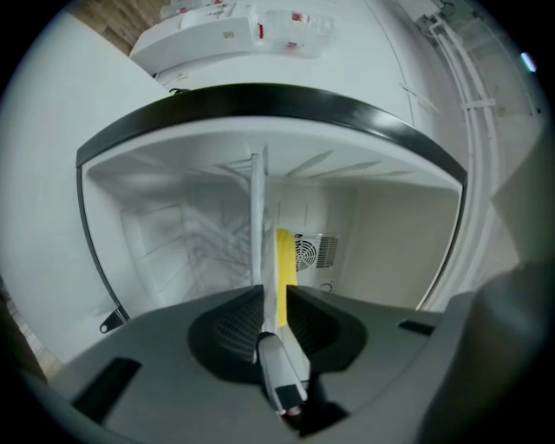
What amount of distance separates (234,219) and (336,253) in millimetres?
261

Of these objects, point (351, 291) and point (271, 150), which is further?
point (351, 291)

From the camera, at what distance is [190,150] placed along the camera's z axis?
2.83 inches

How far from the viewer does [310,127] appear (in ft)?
0.180

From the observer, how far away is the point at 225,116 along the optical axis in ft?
0.168

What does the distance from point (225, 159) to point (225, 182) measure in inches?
6.65

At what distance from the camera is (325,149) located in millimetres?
71

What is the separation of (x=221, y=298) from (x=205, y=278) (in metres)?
0.292

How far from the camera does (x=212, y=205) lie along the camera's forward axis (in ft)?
0.860

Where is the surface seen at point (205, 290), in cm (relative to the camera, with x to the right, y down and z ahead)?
(-19.4, 18.6, 30.9)

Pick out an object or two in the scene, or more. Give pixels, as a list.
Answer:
- corn (284, 269)

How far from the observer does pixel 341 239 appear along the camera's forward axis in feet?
0.994

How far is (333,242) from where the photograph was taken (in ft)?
0.997

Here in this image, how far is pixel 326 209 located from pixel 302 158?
210 mm

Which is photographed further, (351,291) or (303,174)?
(351,291)

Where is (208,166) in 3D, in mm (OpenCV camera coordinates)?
(-67, -56, 115)

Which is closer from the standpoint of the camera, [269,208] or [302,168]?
[302,168]

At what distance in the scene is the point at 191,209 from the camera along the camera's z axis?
0.828 feet
